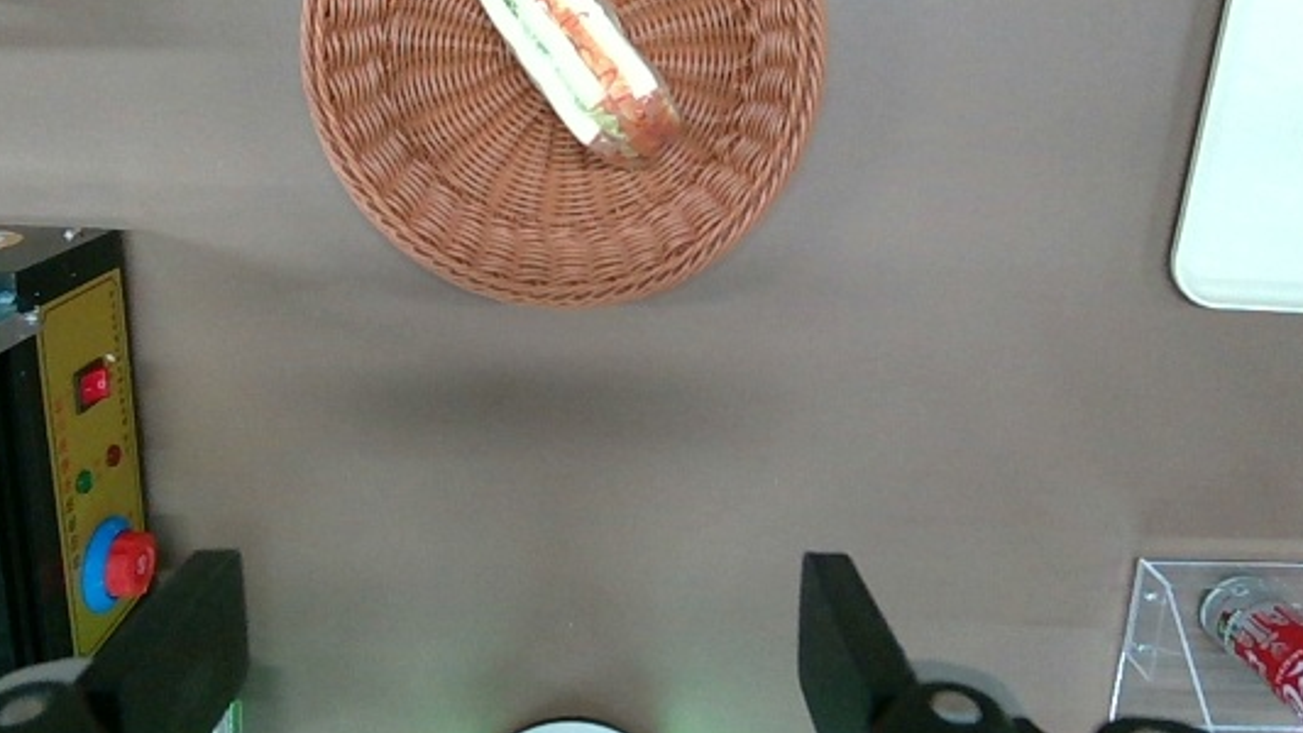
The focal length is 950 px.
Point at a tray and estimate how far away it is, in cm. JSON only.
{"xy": [1279, 106], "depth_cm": 58.4}
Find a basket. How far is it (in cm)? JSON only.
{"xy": [402, 133], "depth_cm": 58.1}
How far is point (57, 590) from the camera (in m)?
0.54
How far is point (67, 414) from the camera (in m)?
0.54
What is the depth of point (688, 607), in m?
0.68
